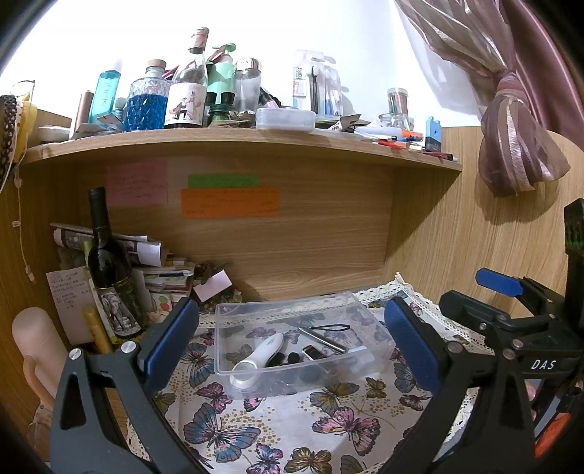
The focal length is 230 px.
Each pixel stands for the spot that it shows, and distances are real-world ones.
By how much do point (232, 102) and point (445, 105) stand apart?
49.3cm

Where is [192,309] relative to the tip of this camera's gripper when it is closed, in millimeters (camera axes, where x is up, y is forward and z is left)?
(-1, -33, 48)

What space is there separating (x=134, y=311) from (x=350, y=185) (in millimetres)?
511

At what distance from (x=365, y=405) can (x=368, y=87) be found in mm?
688

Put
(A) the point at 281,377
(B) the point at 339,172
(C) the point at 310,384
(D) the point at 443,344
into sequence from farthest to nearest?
(B) the point at 339,172
(C) the point at 310,384
(A) the point at 281,377
(D) the point at 443,344

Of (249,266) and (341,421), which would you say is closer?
(341,421)

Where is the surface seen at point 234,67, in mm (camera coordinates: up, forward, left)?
(285, 292, 97)

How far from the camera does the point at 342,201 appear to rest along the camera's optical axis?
0.524m

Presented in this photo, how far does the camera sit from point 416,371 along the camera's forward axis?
68mm

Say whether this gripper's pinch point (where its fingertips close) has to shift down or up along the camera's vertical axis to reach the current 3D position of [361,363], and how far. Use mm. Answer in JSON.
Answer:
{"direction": "down", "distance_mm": 151}

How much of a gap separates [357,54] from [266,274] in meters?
0.632

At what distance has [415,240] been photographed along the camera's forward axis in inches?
19.45

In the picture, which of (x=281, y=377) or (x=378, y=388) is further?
(x=378, y=388)

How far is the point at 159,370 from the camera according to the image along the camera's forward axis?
61mm

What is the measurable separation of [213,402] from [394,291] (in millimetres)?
487

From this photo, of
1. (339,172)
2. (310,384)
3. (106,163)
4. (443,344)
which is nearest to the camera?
(443,344)

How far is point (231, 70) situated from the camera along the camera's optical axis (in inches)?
11.65

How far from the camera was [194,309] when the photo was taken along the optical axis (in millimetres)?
100

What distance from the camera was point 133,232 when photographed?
15.23 inches

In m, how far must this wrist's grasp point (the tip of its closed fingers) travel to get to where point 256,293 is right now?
0.409

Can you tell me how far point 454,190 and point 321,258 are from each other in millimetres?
354

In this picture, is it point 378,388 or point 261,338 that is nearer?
point 378,388

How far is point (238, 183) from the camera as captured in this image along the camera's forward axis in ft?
1.438

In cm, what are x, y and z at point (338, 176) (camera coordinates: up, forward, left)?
(13.7, 50.2, -10.9)

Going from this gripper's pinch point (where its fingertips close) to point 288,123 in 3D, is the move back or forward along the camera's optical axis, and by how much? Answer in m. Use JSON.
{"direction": "forward", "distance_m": 0.081}

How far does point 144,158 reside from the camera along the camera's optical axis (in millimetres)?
357

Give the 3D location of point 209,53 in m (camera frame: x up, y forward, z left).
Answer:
(0.343, 0.297, 0.155)
